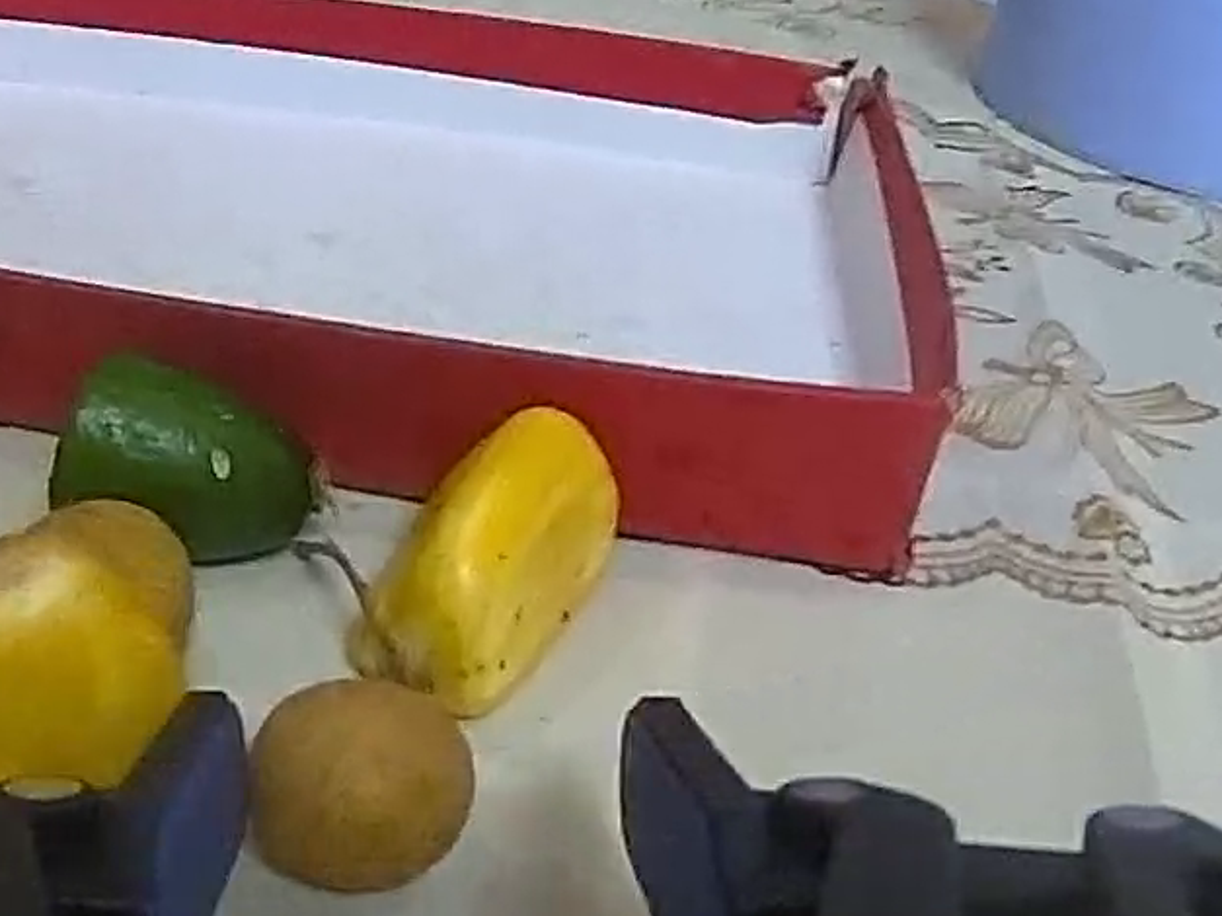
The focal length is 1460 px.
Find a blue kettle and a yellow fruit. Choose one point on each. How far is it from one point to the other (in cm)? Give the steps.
Blue kettle: at (1197, 18), depth ≈ 43.6 cm
Yellow fruit: at (363, 774), depth ≈ 16.2 cm
Gap across the image ≈ 31.6 cm
Depth gap = 43.6 − 16.2 = 27.4 cm
Distance = √(gap across the image² + depth gap²) = √(31.6² + 27.4²) = 41.8 cm
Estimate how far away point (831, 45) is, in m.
0.560
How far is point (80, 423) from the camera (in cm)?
21.7
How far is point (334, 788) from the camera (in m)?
0.162
